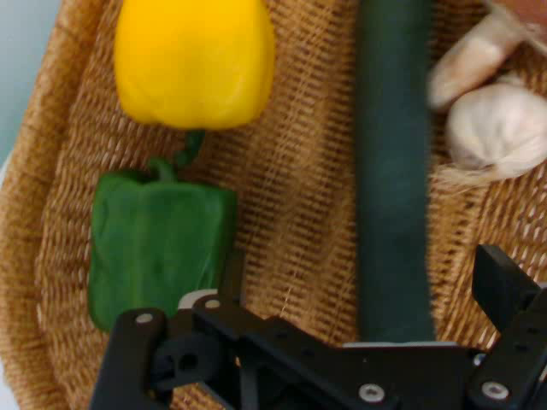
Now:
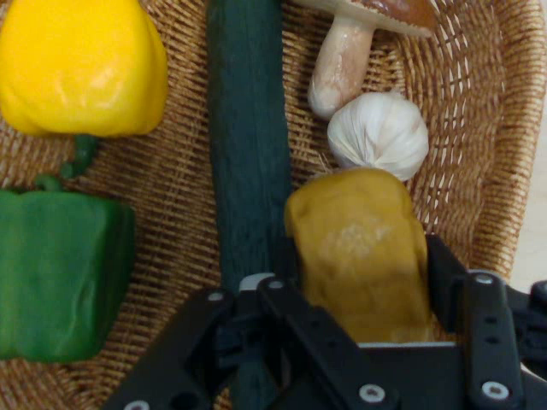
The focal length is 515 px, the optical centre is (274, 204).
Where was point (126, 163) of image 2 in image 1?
[226, 142]
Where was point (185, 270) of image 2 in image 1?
[283, 249]
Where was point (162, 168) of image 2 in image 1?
[261, 148]
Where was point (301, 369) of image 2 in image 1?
on the gripper
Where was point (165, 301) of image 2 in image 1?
[263, 277]
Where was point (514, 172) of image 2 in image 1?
out of view
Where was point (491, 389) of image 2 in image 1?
on the gripper
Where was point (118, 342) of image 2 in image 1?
hidden
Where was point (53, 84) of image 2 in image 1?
[175, 80]
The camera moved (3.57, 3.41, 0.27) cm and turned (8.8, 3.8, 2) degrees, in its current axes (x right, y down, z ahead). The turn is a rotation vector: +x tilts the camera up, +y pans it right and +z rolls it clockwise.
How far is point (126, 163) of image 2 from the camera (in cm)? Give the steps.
Match in image 1: (226, 142)
Lens distortion: small
With the camera's turn undone = (226, 142) rotated by (-8.8, -3.8, -2) degrees = (191, 224)
Shift in x = 191 - 126 = 65 px
Pixels from centre = 191 - 274 = -83 px
Depth = (focal length * move right - pixels from centre * move ahead) / shift = (515 * 3.57 - (-83) * 0.27) / 65 = (1838.55 - (-22.41)) / 65 = 1860.96 / 65 = 28.6 cm
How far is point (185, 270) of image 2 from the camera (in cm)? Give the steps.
Match in image 1: (283, 249)
Lens distortion: small
With the camera's turn undone = (283, 249) rotated by (-8.8, -3.8, -2) degrees = (252, 331)
Shift in x = 252 - 185 = 67 px
Pixels from centre = 252 - 274 = -22 px
Depth = (focal length * move right - pixels from centre * move ahead) / shift = (515 * 3.57 - (-22) * 0.27) / 67 = (1838.55 - (-5.94)) / 67 = 1844.49 / 67 = 27.5 cm
